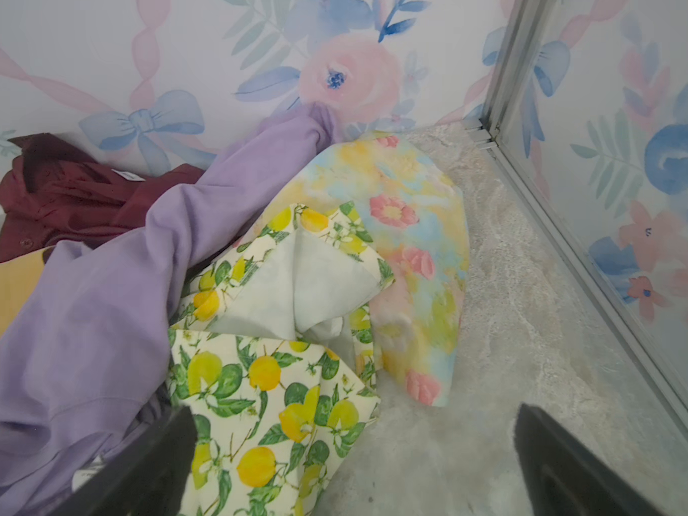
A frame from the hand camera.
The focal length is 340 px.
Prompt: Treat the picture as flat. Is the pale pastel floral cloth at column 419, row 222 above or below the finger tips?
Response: The pale pastel floral cloth at column 419, row 222 appears above the finger tips in the picture.

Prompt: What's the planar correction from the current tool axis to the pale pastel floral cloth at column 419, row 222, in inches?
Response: You'd move 2.7 inches to the right and 2.4 inches down.

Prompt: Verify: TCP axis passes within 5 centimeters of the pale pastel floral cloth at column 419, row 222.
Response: no

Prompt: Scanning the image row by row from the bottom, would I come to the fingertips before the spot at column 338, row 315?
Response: Yes.

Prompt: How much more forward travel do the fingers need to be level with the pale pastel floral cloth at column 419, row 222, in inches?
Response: Estimated 9.8 inches.

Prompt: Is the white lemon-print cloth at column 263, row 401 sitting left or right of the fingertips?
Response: My answer: left.

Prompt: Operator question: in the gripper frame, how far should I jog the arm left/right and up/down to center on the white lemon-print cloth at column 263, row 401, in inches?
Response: The alignment correction needed for the white lemon-print cloth at column 263, row 401 in the end effector's frame is 2.4 inches to the left and 4.7 inches down.

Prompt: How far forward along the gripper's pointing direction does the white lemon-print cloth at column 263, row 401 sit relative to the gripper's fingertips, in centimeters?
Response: I'd say 10.0 centimeters.

